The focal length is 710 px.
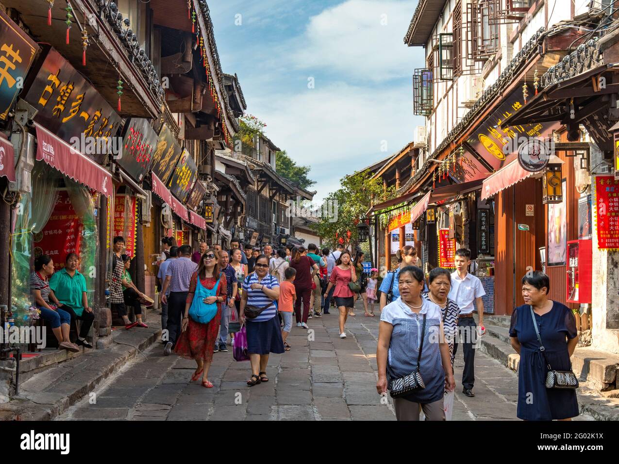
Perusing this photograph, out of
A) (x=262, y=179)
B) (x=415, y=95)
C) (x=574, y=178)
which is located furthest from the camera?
(x=262, y=179)

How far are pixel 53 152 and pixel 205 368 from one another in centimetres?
330

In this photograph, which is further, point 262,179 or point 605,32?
point 262,179

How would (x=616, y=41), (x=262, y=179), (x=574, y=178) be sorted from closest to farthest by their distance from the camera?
(x=616, y=41)
(x=574, y=178)
(x=262, y=179)

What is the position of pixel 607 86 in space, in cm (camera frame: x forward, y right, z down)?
(833, 348, -170)

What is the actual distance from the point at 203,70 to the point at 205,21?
3.37 m

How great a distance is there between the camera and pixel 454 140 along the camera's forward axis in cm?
1810

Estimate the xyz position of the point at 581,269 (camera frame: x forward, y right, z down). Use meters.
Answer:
(10.90, 4.17, 0.57)

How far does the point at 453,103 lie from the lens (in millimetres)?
23517

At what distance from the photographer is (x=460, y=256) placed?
916 centimetres

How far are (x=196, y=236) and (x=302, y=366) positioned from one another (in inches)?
697

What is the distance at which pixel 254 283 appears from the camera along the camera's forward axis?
9471mm

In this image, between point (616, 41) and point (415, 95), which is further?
point (415, 95)

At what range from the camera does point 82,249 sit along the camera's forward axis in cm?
1149

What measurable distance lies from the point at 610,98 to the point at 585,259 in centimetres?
300

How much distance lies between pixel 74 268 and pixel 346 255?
6.60 meters

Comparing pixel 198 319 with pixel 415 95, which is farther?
pixel 415 95

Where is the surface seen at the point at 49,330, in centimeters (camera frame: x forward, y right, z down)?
(1007, -367, 139)

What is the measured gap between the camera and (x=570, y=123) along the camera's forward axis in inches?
419

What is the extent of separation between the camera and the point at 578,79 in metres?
8.42

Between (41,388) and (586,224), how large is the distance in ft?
27.0

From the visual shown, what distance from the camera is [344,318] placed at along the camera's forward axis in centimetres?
1438

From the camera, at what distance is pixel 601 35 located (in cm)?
958
